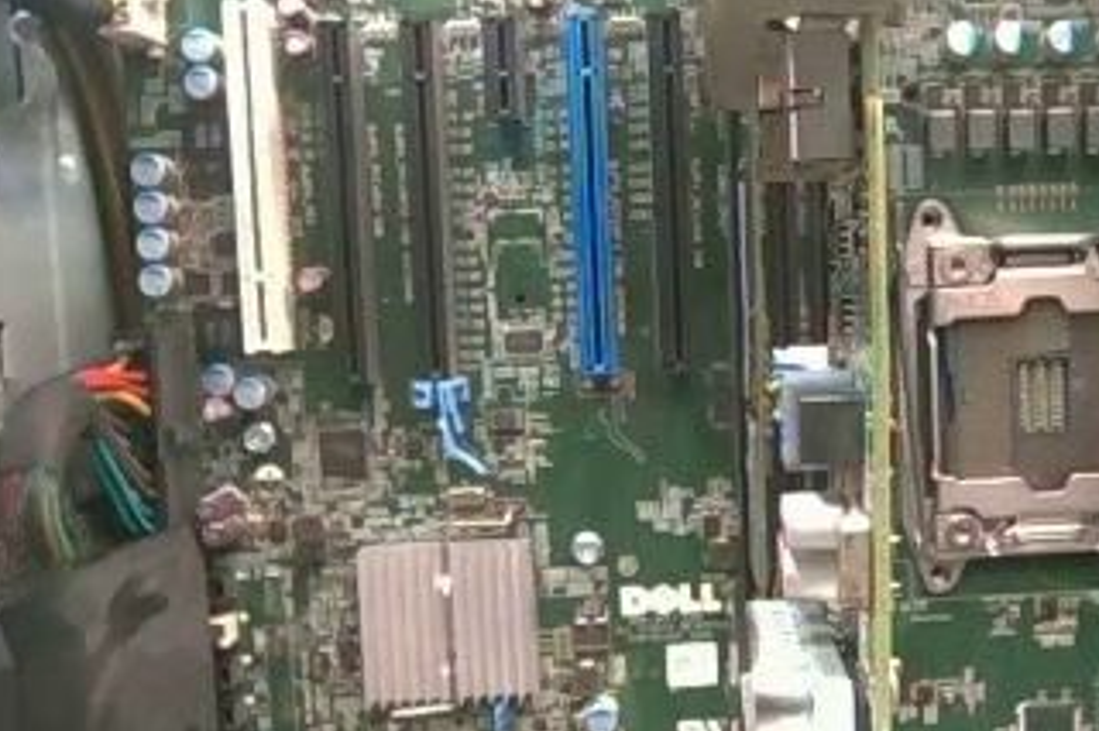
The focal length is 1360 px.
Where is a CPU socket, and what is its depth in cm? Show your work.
Location: (1038, 372)
Opposite edges: (1040, 236), (1045, 555)
Apparent size = sqrt((1045 - 1040)**2 + (555 - 236)**2) = 319 px
Physical size ~ 8.4 cm
Depth = focal length * physical size / apparent size = 1360 * 8.4 / 319 = 35.8 cm
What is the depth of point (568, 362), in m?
0.350
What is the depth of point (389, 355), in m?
0.346
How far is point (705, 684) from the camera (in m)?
0.360
